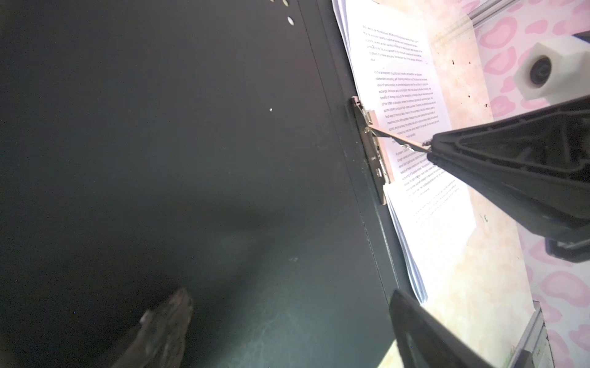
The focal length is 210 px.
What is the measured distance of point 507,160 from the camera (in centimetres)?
12.0

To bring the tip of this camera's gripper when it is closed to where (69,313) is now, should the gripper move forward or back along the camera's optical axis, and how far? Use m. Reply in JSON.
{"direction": "back", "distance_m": 0.018}

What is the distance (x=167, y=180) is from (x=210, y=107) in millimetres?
45

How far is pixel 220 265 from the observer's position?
0.108 metres

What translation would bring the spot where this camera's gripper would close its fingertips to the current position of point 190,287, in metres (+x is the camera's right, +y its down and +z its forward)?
(-0.046, -0.004, 0.005)

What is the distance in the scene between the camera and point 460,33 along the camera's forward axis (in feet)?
1.560

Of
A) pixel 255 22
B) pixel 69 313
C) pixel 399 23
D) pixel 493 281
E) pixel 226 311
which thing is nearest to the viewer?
pixel 69 313

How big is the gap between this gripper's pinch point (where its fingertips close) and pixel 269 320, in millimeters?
35

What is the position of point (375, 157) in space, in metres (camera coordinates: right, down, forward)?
(0.083, -0.023, 0.197)

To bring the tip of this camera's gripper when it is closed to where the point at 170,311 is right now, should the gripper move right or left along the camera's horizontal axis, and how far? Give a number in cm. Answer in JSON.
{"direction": "left", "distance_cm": 4.5}

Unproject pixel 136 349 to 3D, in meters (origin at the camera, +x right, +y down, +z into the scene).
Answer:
(-0.047, 0.048, 0.064)

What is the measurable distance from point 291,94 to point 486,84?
0.733 meters

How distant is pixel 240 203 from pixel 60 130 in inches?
3.14

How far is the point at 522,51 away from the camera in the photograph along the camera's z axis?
0.530 metres

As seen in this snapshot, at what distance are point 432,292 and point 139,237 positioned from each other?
26.9 cm

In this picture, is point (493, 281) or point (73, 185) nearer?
point (73, 185)

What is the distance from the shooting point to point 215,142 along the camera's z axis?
0.383ft

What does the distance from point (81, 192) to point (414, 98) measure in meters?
0.336

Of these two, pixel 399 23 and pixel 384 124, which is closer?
pixel 384 124

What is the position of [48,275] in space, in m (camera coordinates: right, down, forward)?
(-0.087, 0.031, 0.075)

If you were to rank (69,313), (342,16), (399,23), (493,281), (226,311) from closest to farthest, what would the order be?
1. (69,313)
2. (226,311)
3. (342,16)
4. (399,23)
5. (493,281)

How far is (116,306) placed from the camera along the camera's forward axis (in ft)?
0.275

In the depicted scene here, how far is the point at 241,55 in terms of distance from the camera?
0.135 metres

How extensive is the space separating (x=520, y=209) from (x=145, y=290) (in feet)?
0.685

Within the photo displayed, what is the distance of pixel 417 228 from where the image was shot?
219 mm

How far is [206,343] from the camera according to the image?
99 mm

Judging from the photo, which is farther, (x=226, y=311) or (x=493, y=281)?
(x=493, y=281)
